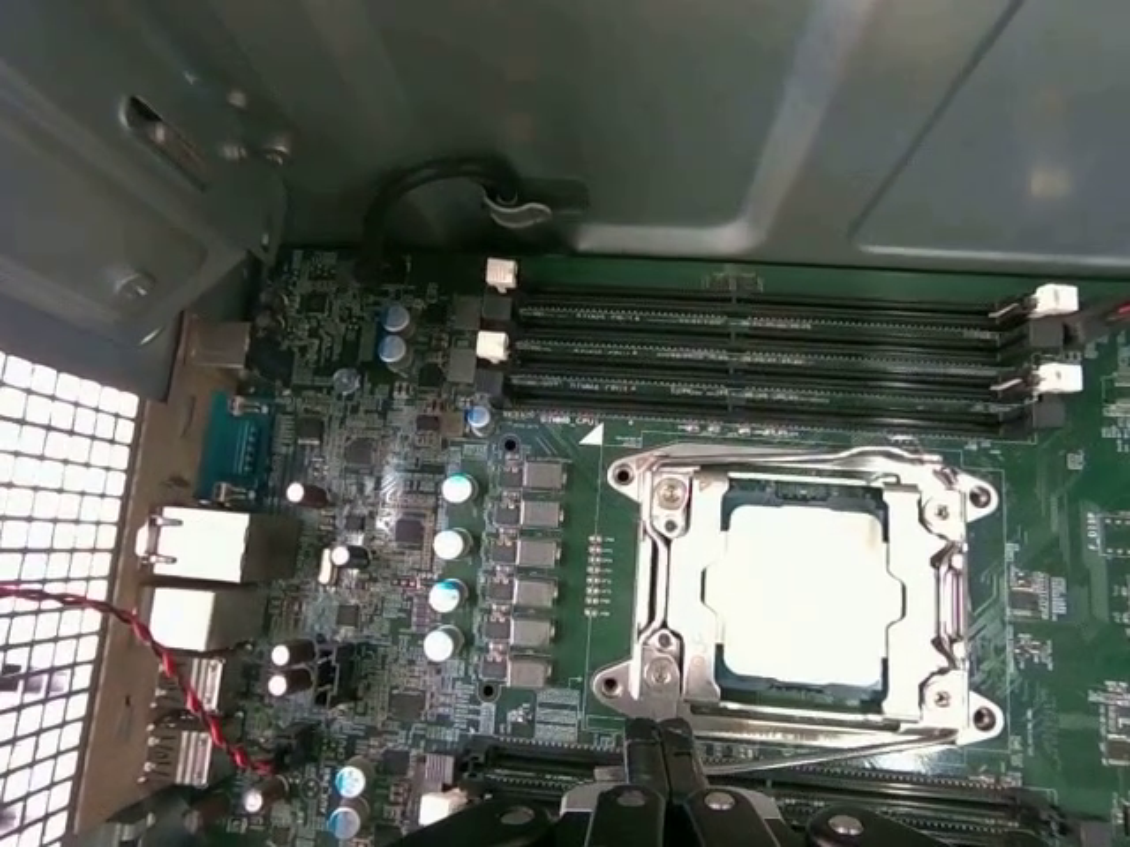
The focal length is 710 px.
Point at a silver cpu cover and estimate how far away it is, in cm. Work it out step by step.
Position in the image: (802, 572)
Endpoints: (636, 593), (967, 602)
Size in the image = √((967 - 636)² + (602 - 593)²) = 331 px
Physical size ≈ 8.3 cm
Depth = focal length × physical size / size in the image = 710 × 8.3 / 331 = 17.8 cm
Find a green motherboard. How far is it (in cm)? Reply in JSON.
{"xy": [350, 424], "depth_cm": 20.2}
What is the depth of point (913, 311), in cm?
19.2
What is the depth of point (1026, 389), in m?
0.177
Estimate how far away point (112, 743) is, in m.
0.163
